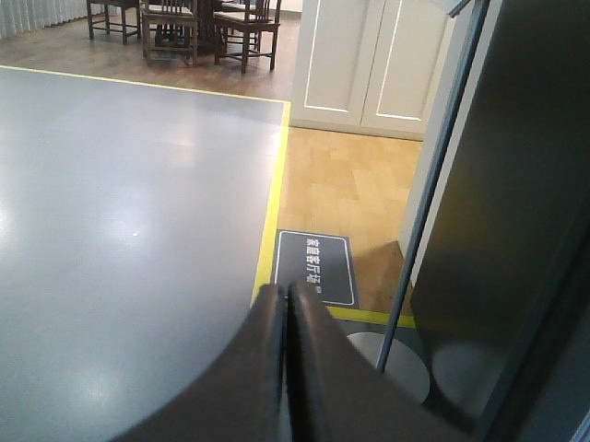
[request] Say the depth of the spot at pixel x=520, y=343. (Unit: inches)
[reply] I'd say 18.3 in.
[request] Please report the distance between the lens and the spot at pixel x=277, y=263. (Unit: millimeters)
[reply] Somewhere near 1694 mm.
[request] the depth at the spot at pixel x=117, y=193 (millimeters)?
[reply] That's 2059 mm.
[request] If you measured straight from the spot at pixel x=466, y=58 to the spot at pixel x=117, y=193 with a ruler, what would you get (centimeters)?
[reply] About 166.4 cm apart.
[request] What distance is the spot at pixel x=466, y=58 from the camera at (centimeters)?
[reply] Depth: 80.0 cm.
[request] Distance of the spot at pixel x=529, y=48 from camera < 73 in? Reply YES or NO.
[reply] YES
